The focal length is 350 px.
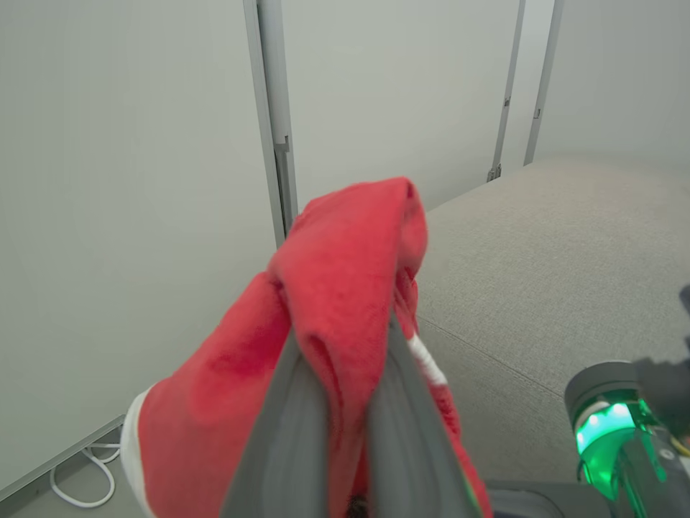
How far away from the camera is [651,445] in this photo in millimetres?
113

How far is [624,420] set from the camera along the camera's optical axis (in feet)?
0.41

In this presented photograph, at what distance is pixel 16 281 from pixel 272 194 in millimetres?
443

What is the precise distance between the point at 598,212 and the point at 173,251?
805 millimetres

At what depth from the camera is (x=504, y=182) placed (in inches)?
35.06

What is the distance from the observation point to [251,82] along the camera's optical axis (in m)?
0.64

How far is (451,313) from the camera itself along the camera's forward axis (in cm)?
46.1

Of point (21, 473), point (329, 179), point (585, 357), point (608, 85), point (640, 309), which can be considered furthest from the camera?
point (608, 85)

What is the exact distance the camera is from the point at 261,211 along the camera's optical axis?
75.3 cm

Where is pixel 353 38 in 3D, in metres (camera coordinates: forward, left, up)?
(0.756, -0.019, 0.490)

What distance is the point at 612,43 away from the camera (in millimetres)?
1069

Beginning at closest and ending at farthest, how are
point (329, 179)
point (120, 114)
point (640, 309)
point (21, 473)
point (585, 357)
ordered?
1. point (585, 357)
2. point (640, 309)
3. point (120, 114)
4. point (21, 473)
5. point (329, 179)

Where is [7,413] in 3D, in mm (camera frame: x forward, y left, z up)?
(528, 514, -235)

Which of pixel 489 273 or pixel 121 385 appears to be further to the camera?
pixel 121 385

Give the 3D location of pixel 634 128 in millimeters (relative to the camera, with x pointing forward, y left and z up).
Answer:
(1112, -982, 443)

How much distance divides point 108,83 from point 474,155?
4.057 ft

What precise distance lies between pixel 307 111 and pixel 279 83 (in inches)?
3.48

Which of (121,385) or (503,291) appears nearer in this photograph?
(503,291)

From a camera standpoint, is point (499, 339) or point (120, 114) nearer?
point (499, 339)

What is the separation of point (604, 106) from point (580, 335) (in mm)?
1176

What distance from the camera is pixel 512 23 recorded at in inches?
47.57

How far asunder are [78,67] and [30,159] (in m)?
0.14

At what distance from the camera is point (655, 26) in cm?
96.7
